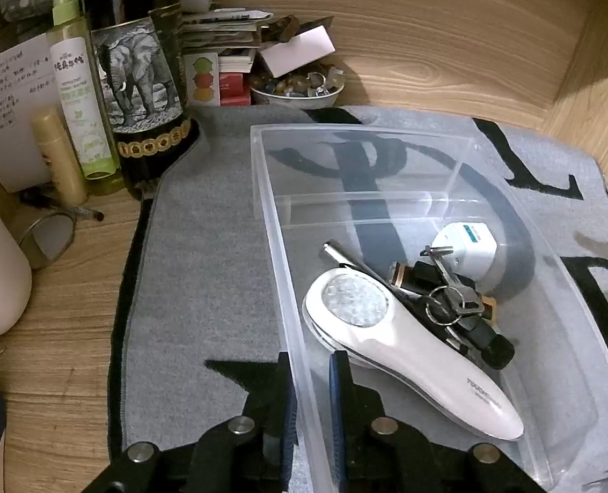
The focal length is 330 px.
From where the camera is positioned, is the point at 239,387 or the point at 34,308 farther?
the point at 34,308

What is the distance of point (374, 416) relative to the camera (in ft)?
0.259

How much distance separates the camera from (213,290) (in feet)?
0.677

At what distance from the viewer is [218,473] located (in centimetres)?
5.7

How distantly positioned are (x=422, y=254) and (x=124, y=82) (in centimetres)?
24.2

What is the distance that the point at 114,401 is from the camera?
15.8 centimetres

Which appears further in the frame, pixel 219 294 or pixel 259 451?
pixel 219 294

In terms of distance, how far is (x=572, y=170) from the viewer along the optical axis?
372 millimetres

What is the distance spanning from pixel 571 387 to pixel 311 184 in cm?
25.1

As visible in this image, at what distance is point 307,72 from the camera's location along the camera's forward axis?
0.331 meters

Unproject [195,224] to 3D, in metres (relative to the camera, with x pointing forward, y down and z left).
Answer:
(0.241, -0.018, 0.082)

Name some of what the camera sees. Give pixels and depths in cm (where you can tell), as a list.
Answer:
- green spray bottle (78, 83): 19.6 cm
- clear plastic bin (424, 158)
- dark wine bottle (134, 61): 17.7 cm
- small white adapter (470, 252): 19.6 cm

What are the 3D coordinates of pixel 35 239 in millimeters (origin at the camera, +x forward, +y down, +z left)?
(239, -15, 257)

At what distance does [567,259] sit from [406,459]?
317 millimetres

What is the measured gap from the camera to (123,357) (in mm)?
175

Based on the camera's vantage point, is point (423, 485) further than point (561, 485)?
No

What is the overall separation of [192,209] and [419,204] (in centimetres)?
18.5

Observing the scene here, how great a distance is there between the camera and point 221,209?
25.3 centimetres
